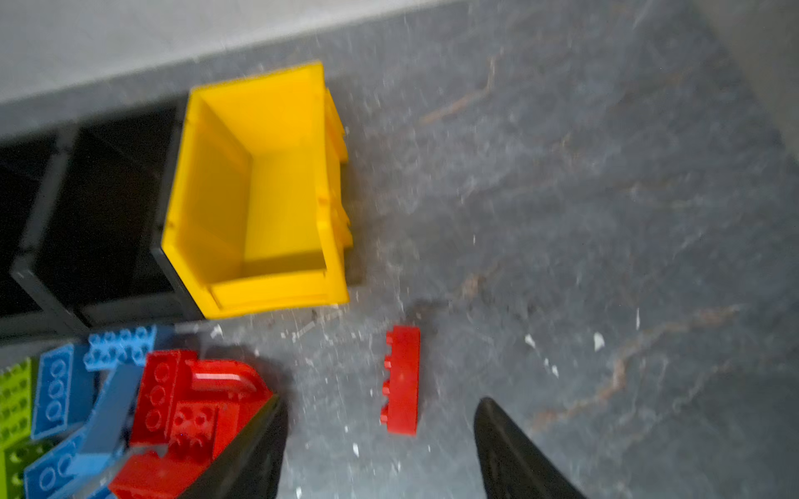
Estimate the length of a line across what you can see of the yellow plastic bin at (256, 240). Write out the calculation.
Actual size: about 18.1 cm
Edges: (239, 80), (268, 310)
Size in pixels = sqrt((268 - 239)^2 + (310 - 80)^2) = 232 px
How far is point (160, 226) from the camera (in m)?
0.202
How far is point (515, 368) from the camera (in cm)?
20.9
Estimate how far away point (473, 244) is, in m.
0.244
